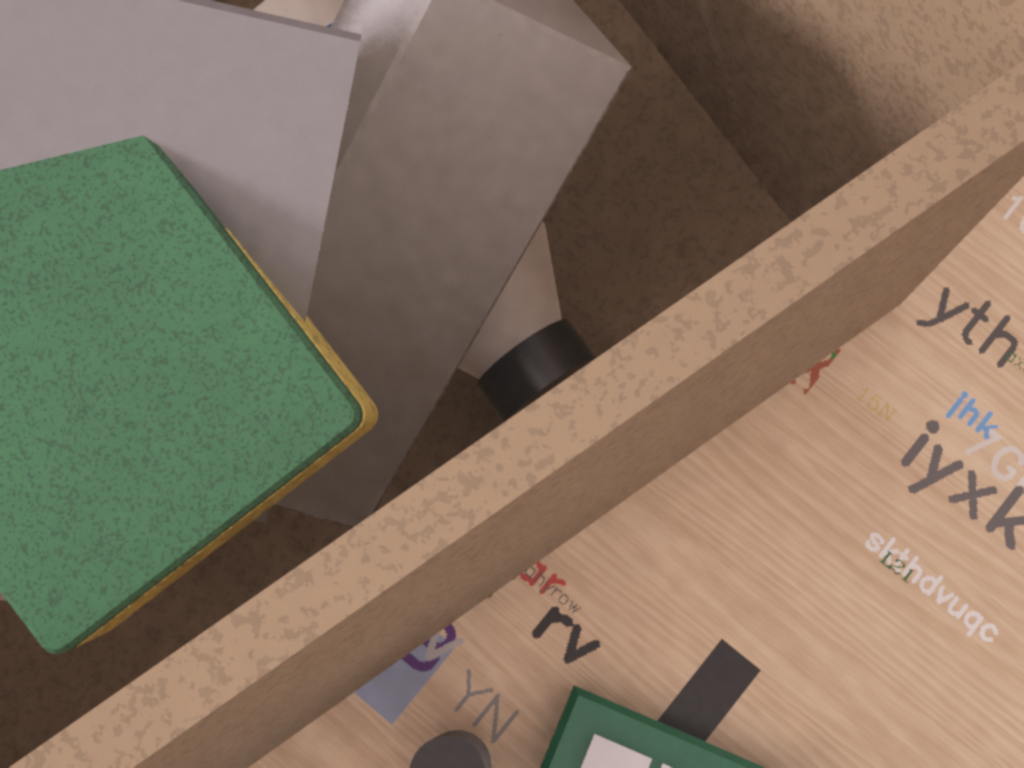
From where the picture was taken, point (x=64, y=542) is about 0.276 meters away.
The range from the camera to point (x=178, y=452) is 0.275 meters.
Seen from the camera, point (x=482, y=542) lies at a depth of 0.286 meters.
